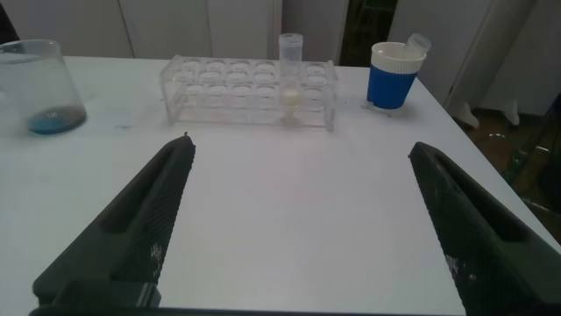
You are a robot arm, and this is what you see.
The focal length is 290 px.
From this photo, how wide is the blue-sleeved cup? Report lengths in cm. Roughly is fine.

6 cm

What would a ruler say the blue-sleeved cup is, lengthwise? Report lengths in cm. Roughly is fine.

10 cm

